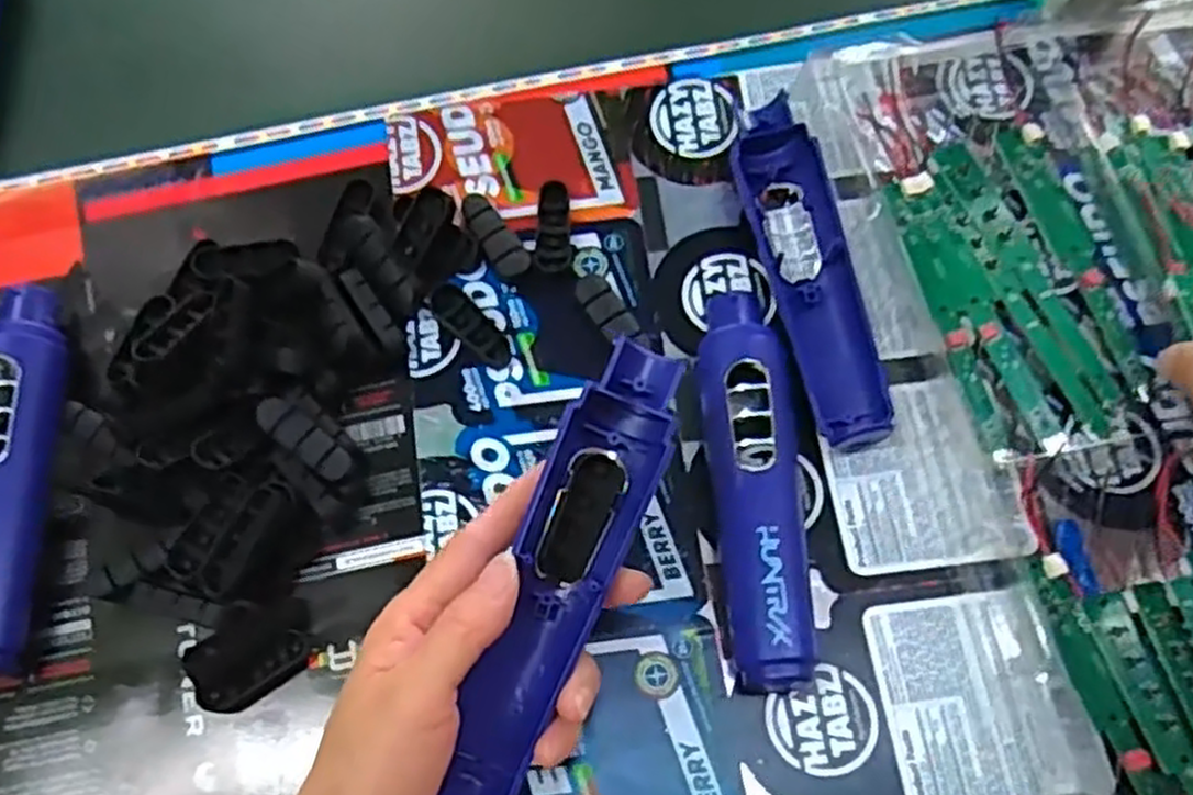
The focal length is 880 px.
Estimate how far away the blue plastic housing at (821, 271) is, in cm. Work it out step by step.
Endpoints: (758, 110), (869, 444)
Physical span ≈ 15.8 cm
Span in the image = √((869 - 758)² + (444 - 110)²) = 352 px
Distance from the camera = focal length · physical span / span in the image = 880 · 15.8 / 352 = 39.5 cm
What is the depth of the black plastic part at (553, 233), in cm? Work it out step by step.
Endpoints: (553, 181), (553, 274)
Physical span ≈ 4.4 cm
Span in the image = 274 - 181 = 93 px
Distance from the camera = focal length · physical span / span in the image = 880 · 4.4 / 93 = 41.6 cm
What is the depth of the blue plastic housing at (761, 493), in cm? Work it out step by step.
Endpoints: (733, 293), (778, 693)
Physical span ≈ 16.7 cm
Span in the image = √((778 - 733)² + (693 - 293)²) = 403 px
Distance from the camera = focal length · physical span / span in the image = 880 · 16.7 / 403 = 36.5 cm
